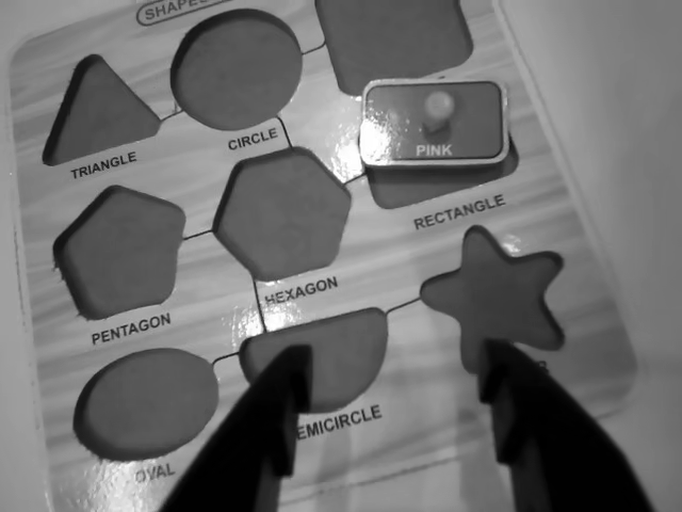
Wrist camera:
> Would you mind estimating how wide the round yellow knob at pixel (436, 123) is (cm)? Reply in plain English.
Maybe 1.4cm.
